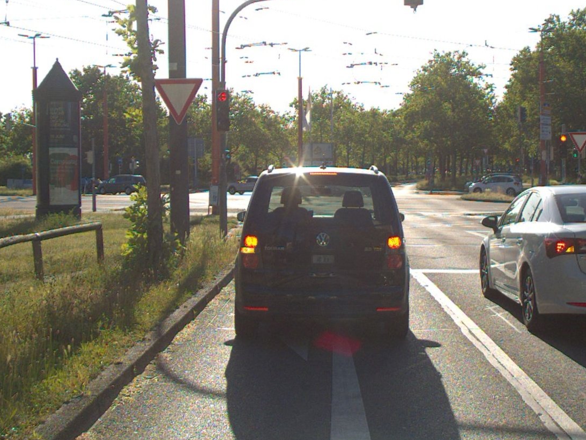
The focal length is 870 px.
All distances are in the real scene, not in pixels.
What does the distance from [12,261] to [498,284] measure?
8.83m

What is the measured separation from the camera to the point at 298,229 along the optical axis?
805 cm

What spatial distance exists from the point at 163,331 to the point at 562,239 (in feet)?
12.7

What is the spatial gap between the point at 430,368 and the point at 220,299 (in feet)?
15.1

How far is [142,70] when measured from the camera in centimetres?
1236

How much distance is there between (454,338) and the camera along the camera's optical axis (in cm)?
854

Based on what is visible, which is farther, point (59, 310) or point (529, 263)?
point (529, 263)

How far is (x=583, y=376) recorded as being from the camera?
22.4ft

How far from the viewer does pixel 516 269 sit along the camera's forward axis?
9.85 m

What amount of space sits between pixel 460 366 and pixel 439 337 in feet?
4.32

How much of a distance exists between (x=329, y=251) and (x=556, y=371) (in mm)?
2268

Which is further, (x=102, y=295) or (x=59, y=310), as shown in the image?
(x=102, y=295)

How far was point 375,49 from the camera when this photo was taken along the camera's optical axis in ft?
119

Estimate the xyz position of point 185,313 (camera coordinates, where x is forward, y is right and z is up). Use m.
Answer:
(9.23, -1.13, -0.94)

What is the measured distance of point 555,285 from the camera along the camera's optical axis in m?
8.35

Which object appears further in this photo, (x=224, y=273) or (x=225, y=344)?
(x=224, y=273)

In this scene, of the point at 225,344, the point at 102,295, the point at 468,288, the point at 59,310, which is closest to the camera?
the point at 59,310

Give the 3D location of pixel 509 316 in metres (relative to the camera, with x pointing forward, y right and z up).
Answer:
(9.88, 2.48, -1.05)

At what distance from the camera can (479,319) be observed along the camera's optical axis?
9.52 metres

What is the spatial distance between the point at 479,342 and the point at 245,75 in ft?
85.7

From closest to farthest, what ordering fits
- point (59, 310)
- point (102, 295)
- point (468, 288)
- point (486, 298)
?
point (59, 310) → point (102, 295) → point (486, 298) → point (468, 288)

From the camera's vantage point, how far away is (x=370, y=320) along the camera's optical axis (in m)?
8.46

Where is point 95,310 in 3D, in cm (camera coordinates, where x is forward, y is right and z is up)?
(843, -189, -83)
